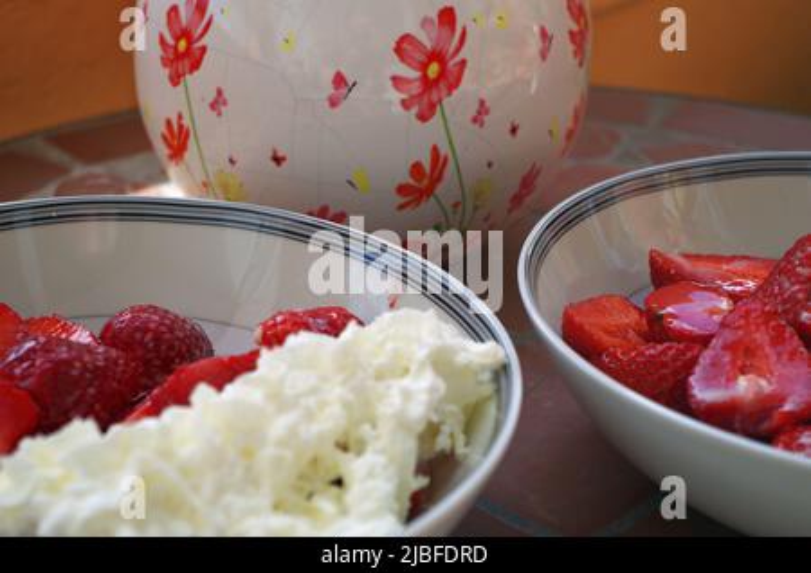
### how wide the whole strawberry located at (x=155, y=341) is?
Around 3 centimeters.

